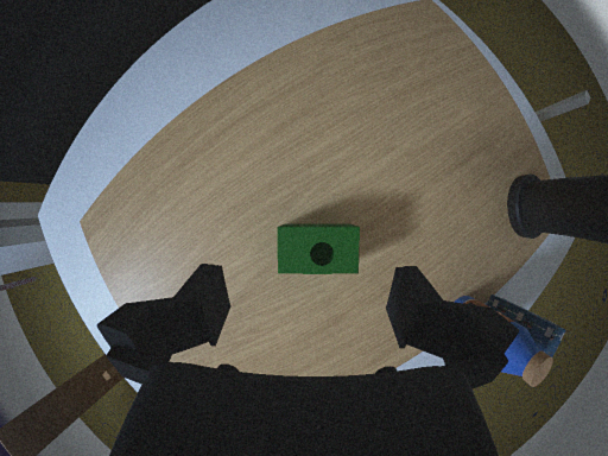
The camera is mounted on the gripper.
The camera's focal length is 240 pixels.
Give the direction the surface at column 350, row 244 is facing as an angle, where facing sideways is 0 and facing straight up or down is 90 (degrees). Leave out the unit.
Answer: 90
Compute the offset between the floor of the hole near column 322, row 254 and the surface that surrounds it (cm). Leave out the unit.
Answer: 1.7
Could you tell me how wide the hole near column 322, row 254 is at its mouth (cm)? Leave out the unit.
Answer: 2.0
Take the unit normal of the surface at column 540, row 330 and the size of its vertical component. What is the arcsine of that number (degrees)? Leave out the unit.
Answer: 0
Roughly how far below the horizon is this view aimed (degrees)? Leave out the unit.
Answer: 86
